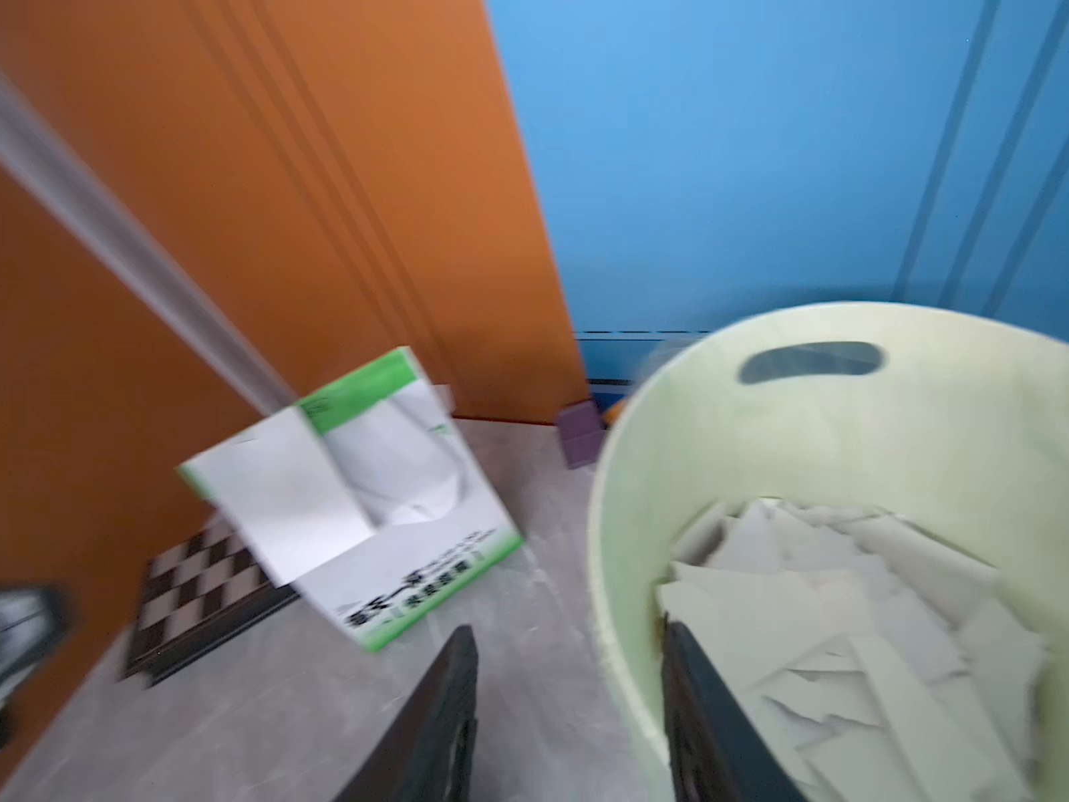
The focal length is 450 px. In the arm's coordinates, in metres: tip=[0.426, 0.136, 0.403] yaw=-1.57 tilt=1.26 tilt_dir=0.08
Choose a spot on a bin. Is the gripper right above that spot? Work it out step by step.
Bin: at (985, 430)
Going straight down, the gripper lands at: (634, 740)
Offset right in the image: about 0.214 m
Offset up in the image: about 0.145 m
Image right, in the arm's axes = (cos(yaw), sin(yaw)) = (cos(-1.57), sin(-1.57)) = (0.001, -1.000)
Image up, in the arm's axes = (-sin(yaw), cos(yaw)) = (1.000, 0.001)
Move = offset right * image right + offset up * image up = 0.214 * (0.001, -1.000) + 0.145 * (1.000, 0.001) = (0.145, -0.214) m
New position = tip + move = (0.426, 0.136) + (0.145, -0.214) = (0.571, -0.078) m
Length of the move = sqrt(0.145^2 + (-0.214)^2) = 0.258 m
Lined up (within 0.02 m)? 0.258 >= 0.02, so no
